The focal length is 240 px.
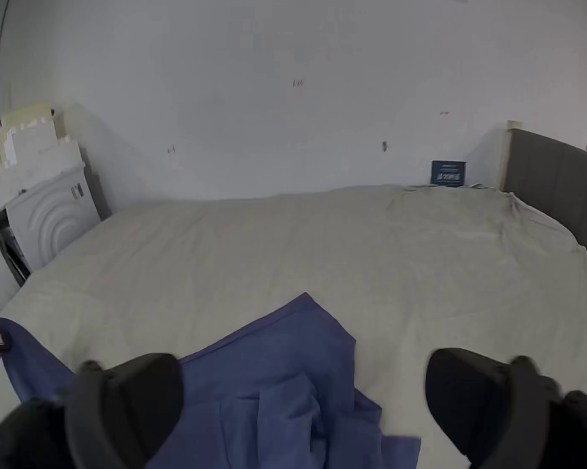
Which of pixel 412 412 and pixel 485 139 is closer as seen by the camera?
pixel 412 412

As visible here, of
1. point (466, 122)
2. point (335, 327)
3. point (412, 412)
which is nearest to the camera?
point (412, 412)

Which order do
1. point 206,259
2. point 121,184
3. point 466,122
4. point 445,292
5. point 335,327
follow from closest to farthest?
point 335,327
point 445,292
point 206,259
point 466,122
point 121,184

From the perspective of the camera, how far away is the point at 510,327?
0.291 metres

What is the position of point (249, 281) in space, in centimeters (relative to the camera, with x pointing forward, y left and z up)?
(52.1, 9.7, -10.4)

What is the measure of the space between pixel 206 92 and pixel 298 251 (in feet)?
2.689

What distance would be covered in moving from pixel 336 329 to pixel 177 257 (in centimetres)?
49.5

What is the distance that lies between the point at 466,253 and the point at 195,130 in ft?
3.693

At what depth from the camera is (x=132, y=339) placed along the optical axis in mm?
387

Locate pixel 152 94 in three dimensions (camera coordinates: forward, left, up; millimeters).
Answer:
(907, 687, 670)

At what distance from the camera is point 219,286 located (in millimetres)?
520

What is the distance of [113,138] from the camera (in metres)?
1.030

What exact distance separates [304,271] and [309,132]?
2.115 feet

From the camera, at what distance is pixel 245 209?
35.78 inches

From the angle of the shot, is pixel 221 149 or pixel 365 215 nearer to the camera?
pixel 365 215

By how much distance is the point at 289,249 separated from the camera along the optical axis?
619 mm

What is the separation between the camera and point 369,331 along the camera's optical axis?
1.206ft

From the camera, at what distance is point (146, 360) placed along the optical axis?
2.73 inches

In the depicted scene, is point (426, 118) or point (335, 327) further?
point (426, 118)

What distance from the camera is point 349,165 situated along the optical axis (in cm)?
97.7

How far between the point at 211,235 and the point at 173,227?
0.210 m

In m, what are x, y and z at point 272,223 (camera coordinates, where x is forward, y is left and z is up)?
(0.772, 0.066, 0.037)

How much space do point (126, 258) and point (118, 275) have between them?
0.316ft
